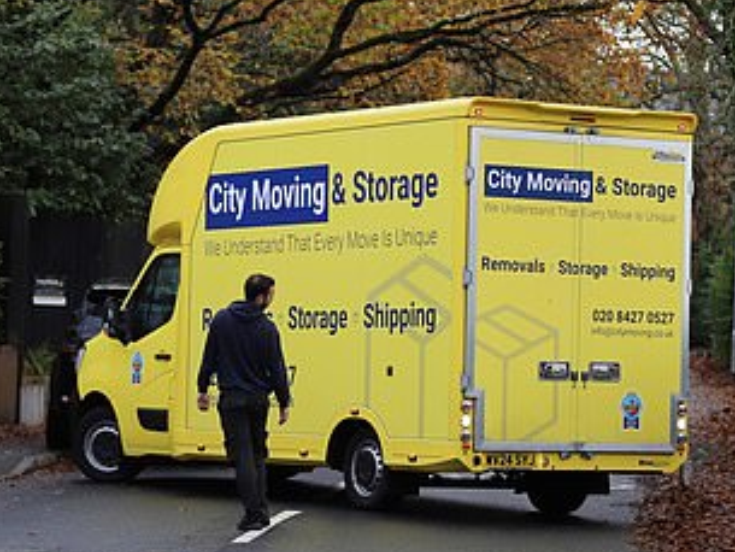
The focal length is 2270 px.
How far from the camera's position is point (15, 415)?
31.5 m

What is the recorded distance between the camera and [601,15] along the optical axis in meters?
35.9

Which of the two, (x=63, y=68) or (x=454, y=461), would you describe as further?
(x=63, y=68)

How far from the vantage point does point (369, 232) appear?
19093 millimetres

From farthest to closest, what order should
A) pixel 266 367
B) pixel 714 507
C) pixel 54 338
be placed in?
pixel 54 338
pixel 714 507
pixel 266 367

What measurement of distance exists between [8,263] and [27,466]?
26.6 ft

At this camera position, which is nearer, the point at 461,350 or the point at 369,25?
the point at 461,350

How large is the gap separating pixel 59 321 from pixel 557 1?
371 inches

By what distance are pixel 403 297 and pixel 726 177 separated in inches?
1449

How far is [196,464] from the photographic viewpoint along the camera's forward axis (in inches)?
870

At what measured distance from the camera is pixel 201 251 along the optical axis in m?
21.4

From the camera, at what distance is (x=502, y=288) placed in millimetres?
18300

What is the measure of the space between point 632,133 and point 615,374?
2006 mm

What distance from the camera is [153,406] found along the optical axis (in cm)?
2189

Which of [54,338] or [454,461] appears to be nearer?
[454,461]

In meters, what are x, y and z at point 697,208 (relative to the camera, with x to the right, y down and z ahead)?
(9.19, -1.88, 63.07)

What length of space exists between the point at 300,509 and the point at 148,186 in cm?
2088

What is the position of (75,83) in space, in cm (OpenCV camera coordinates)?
(-463, -306, 3614)

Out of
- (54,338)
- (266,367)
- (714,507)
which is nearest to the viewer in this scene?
(266,367)

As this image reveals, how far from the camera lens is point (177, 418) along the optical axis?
2150 centimetres

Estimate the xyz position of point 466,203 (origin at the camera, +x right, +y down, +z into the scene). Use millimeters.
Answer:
(788, -576, 18094)

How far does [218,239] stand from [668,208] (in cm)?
443

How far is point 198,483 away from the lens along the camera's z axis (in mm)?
23259
